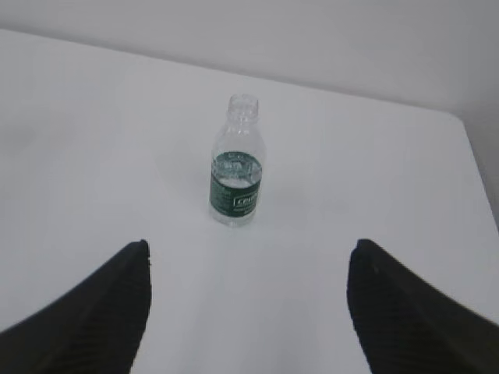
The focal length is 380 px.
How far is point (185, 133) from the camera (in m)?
0.57
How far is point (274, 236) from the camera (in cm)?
46.5
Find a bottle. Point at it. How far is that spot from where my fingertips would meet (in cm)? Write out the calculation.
Where the fingertips would meet: pixel (247, 252), depth: about 12.1 cm
Bottle: pixel (238, 152), depth: about 39.4 cm
Forward = object depth - fingertip depth = 39.4 - 12.1 = 27.3 cm
Right of the fingertips: about -1.2 cm
Down from the fingertips: about -4.7 cm
Total distance = sqrt(forward^2 + right^2 + down^2) = sqrt(27.3^2 + (-1.2)^2 + (-4.7)^2) = 27.7 cm
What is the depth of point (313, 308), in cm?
40.8
